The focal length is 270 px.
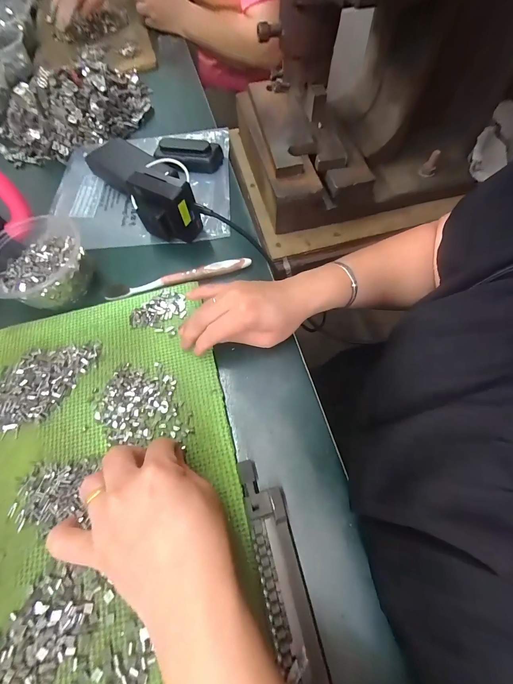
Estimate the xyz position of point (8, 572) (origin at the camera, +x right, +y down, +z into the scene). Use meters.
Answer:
(-0.208, 0.193, 0.226)

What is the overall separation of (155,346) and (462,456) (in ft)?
0.91

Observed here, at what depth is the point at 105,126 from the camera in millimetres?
478

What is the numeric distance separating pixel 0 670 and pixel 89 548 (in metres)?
0.14

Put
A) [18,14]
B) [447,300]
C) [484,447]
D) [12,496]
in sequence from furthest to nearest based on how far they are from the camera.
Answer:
[18,14]
[12,496]
[447,300]
[484,447]

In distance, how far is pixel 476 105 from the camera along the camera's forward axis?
346 millimetres

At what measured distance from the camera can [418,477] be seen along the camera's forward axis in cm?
14.8

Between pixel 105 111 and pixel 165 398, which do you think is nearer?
pixel 165 398

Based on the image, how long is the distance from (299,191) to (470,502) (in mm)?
327

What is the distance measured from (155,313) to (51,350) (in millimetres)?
123

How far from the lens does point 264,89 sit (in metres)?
0.39

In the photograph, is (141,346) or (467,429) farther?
(141,346)

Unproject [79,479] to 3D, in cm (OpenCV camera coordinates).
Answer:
(-16.0, 12.4, 24.4)

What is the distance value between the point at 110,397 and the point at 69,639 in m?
0.18

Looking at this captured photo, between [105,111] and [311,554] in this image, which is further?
[105,111]

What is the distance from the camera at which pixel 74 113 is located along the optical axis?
0.46 meters

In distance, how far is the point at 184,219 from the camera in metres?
0.34

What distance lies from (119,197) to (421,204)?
452 millimetres

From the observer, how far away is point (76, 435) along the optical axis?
265mm

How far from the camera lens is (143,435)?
0.26 metres

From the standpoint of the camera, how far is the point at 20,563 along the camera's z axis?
229 millimetres

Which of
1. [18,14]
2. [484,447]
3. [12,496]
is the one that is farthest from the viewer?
[18,14]

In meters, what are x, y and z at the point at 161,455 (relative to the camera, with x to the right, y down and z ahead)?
(-0.067, 0.080, 0.190)
